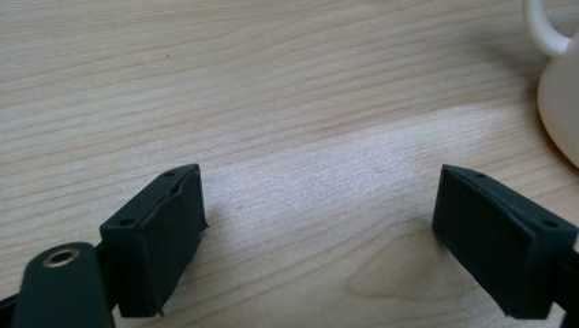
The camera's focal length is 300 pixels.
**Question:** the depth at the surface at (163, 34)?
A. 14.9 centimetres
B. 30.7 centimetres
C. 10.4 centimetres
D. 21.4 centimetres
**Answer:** A

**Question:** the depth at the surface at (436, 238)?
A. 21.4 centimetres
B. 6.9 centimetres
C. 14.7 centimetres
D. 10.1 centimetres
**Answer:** D

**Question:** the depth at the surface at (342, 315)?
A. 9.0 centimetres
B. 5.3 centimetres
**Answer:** A

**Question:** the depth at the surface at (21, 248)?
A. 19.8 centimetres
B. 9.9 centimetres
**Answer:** B

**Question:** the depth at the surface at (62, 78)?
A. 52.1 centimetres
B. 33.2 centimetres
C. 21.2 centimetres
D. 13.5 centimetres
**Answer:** D

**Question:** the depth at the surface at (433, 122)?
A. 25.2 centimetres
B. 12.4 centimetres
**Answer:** B

